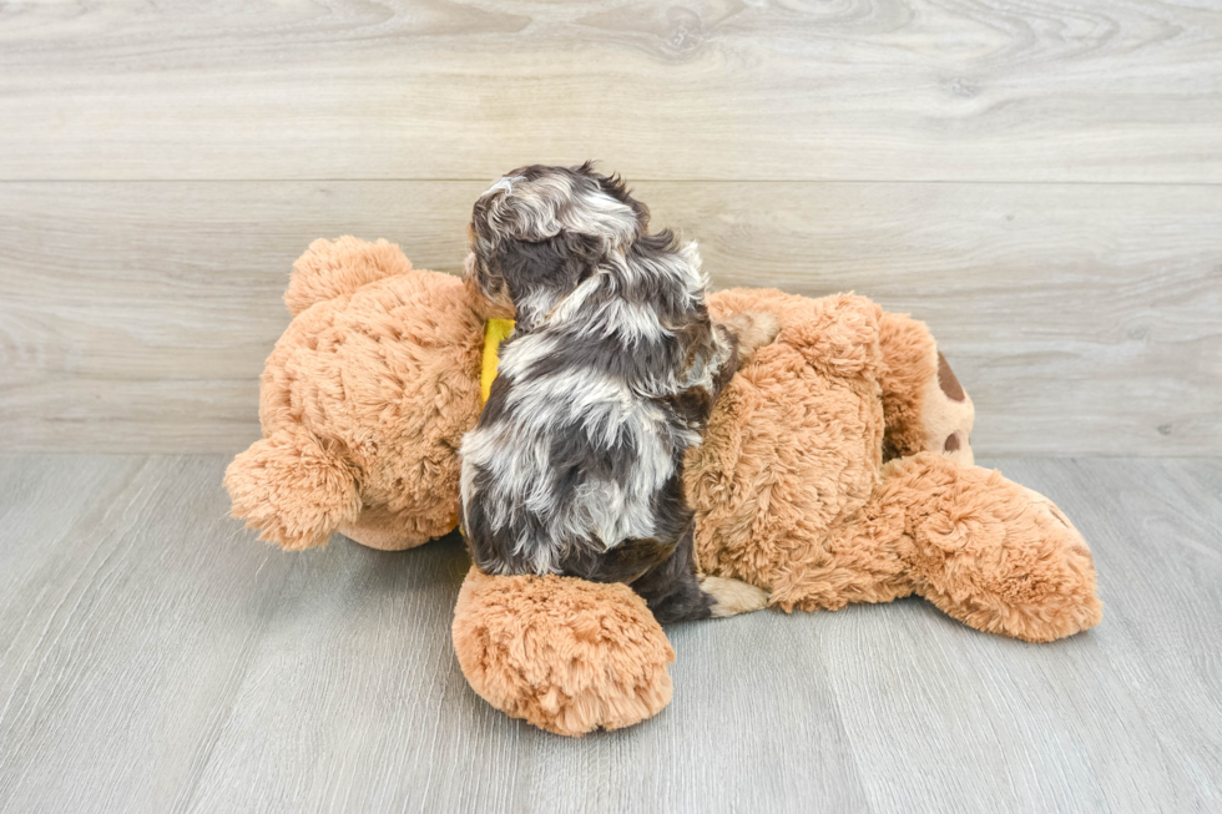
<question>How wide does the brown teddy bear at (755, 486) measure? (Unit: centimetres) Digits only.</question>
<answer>27.6</answer>
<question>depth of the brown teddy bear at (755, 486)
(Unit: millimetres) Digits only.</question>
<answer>690</answer>
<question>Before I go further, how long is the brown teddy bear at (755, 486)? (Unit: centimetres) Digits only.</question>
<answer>52.0</answer>
